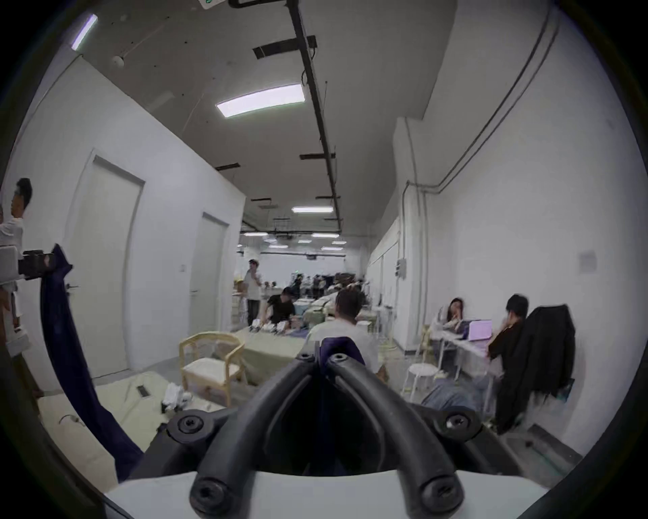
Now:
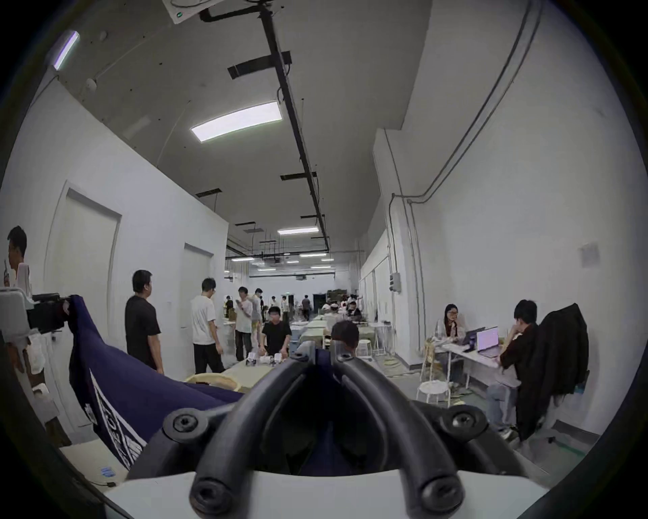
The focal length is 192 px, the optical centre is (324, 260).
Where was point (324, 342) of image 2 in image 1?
[326, 319]
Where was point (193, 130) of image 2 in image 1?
[218, 106]
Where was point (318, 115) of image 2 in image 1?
[340, 100]
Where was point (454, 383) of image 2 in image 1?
[444, 372]
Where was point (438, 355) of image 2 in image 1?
[433, 342]
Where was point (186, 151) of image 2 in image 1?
[208, 126]
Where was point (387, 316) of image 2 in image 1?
[390, 301]
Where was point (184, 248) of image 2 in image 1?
[201, 217]
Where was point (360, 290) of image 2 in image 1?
[368, 275]
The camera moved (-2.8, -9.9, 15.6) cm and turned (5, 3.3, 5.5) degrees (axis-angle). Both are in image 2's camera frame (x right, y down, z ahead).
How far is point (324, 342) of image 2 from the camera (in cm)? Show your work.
In image 1: (326, 319)
Lens distortion: small
Corrected for the turn = (326, 319) rotated by (-5, -3.3, -5.5) degrees = (321, 338)
Disparity in y = 338 − 342 = -4 px, too small to triangulate
Depth ≈ 437.9 cm
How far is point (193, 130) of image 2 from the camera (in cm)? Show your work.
In image 1: (218, 106)
Lens distortion: too large to triangulate
Depth ≈ 167.1 cm
